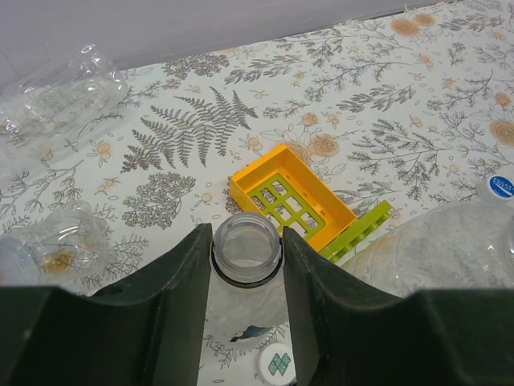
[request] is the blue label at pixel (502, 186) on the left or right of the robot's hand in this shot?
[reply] right
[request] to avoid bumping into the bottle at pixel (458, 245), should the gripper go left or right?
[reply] left
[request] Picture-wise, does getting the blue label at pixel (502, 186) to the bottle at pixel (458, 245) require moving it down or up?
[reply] down
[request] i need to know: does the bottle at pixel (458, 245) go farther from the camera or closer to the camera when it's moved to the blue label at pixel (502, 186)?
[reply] farther
